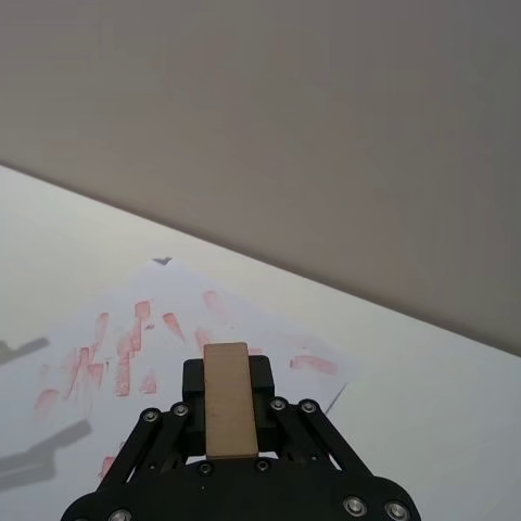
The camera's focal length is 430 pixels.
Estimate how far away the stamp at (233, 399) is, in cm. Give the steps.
Actual size ≈ 1.6 cm
Edge pixels: (205, 401), (253, 399)
Apparent size = √((253 − 205)² + (401 − 399)²) = 48 px
Distance = focal length × actual size ÷ apparent size = 430 × 1.6 ÷ 48 = 14.3 cm
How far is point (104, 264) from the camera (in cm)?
41.6
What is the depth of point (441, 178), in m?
0.330
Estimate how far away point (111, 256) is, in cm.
42.6
